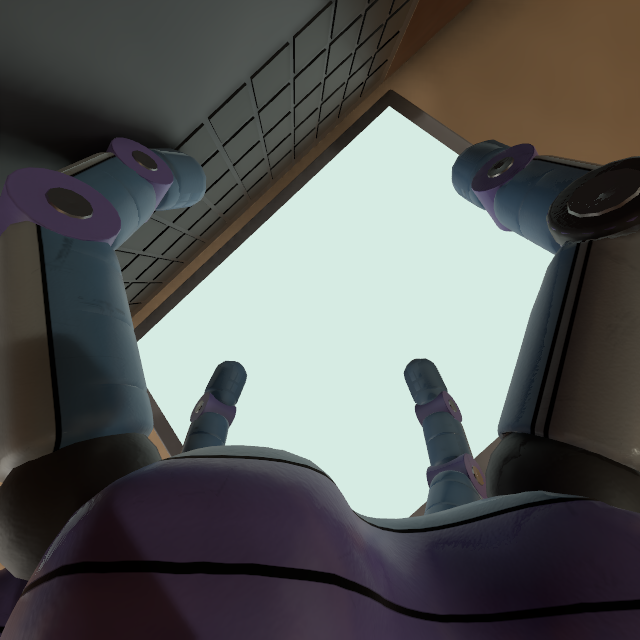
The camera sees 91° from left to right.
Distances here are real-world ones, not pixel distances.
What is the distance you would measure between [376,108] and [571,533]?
31.1cm

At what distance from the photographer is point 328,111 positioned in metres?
0.222

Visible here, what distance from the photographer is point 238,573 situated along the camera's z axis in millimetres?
24

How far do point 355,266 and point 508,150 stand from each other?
0.143 m

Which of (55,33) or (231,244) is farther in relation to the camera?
(231,244)

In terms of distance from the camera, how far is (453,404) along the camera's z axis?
0.187 m

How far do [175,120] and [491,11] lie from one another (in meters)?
0.360

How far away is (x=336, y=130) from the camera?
1.186 feet

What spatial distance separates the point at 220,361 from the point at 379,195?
0.184 m

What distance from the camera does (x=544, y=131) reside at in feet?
1.048

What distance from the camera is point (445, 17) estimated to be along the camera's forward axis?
0.285m

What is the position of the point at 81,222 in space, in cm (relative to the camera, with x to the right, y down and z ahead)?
(-5.4, -2.2, 7.1)

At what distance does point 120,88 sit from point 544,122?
38.9 cm

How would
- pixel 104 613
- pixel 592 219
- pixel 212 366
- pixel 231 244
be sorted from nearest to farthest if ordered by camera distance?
pixel 104 613, pixel 592 219, pixel 212 366, pixel 231 244

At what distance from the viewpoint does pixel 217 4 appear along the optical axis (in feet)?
0.297

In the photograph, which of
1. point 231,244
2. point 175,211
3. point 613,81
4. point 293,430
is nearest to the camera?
point 175,211

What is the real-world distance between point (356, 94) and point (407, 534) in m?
0.279

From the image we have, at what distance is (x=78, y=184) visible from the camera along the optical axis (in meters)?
0.077

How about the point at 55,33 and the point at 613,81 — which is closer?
the point at 55,33

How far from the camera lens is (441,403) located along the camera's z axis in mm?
181

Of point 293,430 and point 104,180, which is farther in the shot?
point 293,430

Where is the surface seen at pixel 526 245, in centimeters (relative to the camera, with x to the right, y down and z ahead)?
(14.4, -5.2, 21.8)

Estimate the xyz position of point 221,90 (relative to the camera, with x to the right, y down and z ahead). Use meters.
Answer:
(-0.038, -0.089, 0.122)
